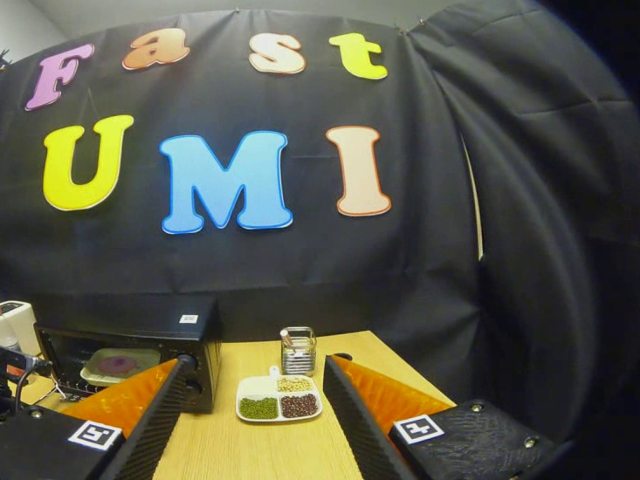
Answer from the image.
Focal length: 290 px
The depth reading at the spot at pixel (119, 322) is 363mm.
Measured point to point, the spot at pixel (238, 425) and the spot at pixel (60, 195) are 810mm apart.
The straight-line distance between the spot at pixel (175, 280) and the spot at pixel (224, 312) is 159mm.
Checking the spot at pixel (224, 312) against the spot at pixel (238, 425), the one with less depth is the spot at pixel (238, 425).
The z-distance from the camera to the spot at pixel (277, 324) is 707mm.
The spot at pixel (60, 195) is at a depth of 528mm.
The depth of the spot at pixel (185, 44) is 633mm.
